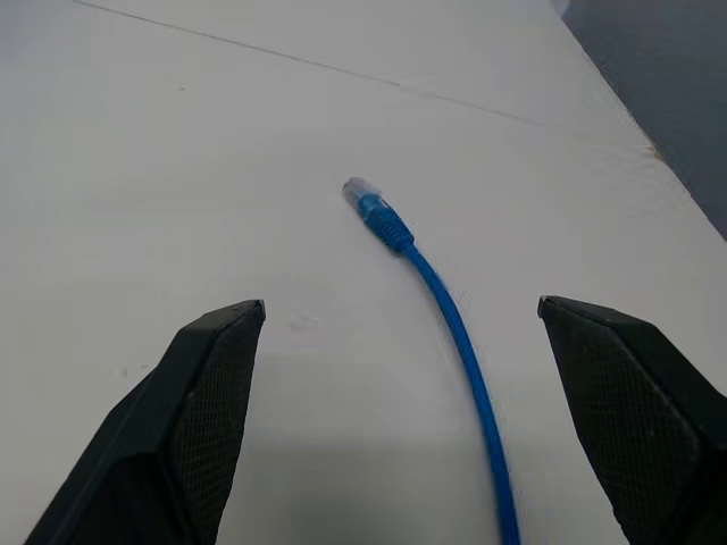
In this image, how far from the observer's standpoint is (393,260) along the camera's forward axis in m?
0.178

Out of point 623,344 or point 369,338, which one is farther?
point 369,338

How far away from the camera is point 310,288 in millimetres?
159

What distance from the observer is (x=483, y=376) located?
154mm

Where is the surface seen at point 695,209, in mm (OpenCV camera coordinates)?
(214, -40, 281)

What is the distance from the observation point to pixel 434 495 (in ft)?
0.407

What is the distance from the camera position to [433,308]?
169 millimetres

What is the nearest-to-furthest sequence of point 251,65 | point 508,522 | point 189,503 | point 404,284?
1. point 189,503
2. point 508,522
3. point 404,284
4. point 251,65

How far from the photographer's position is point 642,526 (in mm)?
67

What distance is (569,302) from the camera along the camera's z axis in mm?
94

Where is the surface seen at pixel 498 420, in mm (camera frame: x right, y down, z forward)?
(45, 48, 145)

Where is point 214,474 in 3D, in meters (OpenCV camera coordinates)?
(-0.023, 0.032, 0.071)

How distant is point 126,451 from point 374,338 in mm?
103

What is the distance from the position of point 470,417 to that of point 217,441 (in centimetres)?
9.5

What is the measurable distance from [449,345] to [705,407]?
0.334 feet

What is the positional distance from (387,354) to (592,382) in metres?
0.078

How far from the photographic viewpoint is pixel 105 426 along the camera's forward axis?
0.060m

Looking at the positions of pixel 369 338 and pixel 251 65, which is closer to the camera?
pixel 369 338

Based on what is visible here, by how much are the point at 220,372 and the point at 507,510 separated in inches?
3.82

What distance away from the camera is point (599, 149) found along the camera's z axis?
0.966 feet

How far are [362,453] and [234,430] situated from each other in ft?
0.170

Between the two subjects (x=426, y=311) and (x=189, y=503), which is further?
(x=426, y=311)

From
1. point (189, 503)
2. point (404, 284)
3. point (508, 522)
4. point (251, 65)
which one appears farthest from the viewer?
point (251, 65)
